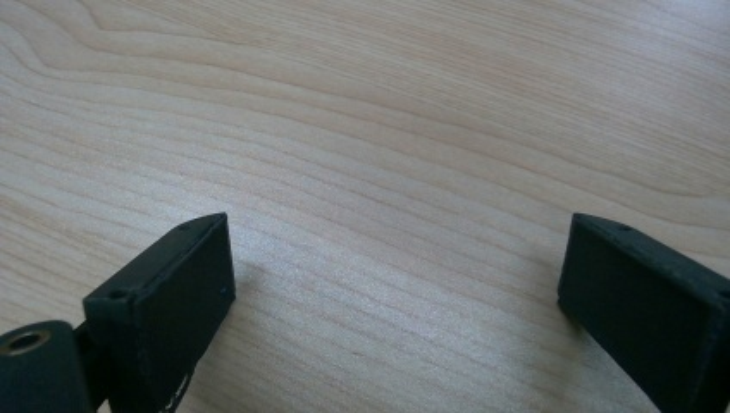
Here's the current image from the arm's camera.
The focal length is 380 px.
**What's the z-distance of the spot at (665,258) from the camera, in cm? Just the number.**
7

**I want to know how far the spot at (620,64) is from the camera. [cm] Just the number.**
14

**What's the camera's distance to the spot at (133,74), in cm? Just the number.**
14

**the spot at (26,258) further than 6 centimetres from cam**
yes

